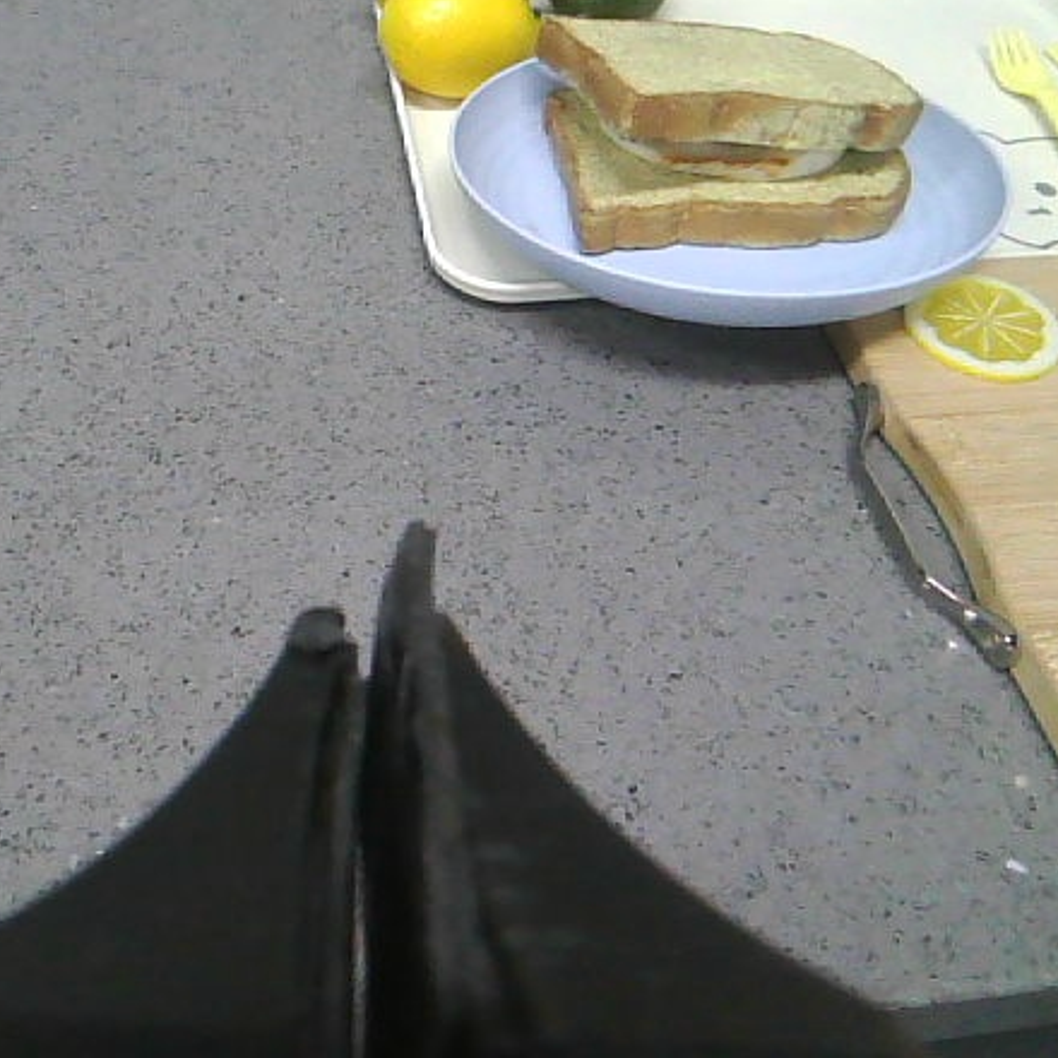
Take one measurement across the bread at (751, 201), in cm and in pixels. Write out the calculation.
Actual size ~ 13.0 cm
Edges: (561, 167), (888, 227)
Size in pixels = sqrt((888 - 561)**2 + (227 - 167)**2) = 332 px
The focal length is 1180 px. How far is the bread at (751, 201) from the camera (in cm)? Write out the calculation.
Distance = focal length * actual size / size in pixels = 1180 * 13.0 / 332 = 46.2 cm
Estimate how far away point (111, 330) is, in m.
0.466
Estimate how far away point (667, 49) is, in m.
0.475
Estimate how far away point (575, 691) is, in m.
0.359
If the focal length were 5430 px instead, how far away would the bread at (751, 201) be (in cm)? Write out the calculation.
Distance = focal length * actual size / size in pixels = 5430 * 13.0 / 332 = 212.6 cm
